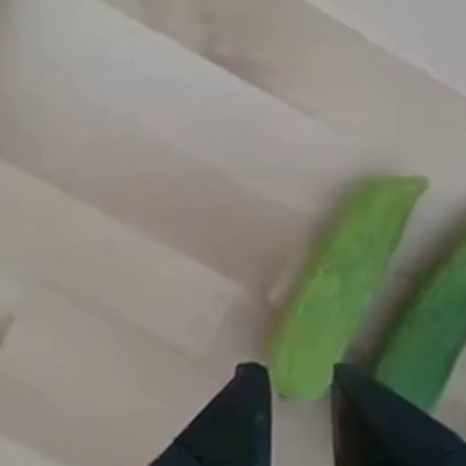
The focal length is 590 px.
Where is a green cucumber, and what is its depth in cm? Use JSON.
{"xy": [343, 279], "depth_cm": 28.1}
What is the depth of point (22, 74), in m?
0.30
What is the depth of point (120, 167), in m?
0.31
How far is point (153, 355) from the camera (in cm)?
32.8
